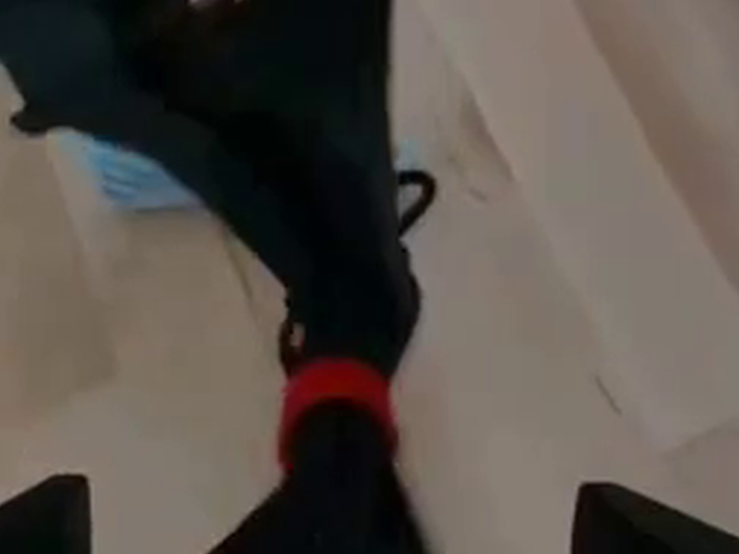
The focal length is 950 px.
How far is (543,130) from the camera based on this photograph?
1.036 ft

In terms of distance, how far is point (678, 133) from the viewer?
12.23 inches

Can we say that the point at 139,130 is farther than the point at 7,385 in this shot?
No

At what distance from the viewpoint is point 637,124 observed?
0.313 metres

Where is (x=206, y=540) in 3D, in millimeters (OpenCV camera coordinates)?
(-49, 78, 274)

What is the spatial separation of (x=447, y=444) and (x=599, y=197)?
91 mm

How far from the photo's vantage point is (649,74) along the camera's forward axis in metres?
0.320

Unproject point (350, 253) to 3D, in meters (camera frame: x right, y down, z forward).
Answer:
(-0.004, -0.004, 0.186)

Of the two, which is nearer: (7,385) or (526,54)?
(7,385)

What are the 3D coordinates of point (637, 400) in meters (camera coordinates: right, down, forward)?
(0.076, 0.036, 0.280)

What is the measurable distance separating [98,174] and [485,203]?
0.423 ft

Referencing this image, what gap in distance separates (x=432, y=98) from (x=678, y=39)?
0.080 metres

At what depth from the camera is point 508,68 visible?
325 mm

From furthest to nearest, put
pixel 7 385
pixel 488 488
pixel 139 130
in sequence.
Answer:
1. pixel 7 385
2. pixel 488 488
3. pixel 139 130

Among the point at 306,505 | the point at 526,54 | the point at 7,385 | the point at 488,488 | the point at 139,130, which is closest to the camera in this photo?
the point at 306,505

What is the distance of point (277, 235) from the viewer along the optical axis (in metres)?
0.185

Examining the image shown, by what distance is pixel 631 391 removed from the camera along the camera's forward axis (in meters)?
0.281

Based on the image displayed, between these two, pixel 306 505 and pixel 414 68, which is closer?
pixel 306 505

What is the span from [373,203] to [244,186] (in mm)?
25

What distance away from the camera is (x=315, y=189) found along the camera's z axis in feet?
0.586

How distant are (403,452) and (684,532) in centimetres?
19.0

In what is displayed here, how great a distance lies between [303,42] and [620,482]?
0.168 meters

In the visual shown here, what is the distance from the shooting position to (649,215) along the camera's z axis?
0.301 meters
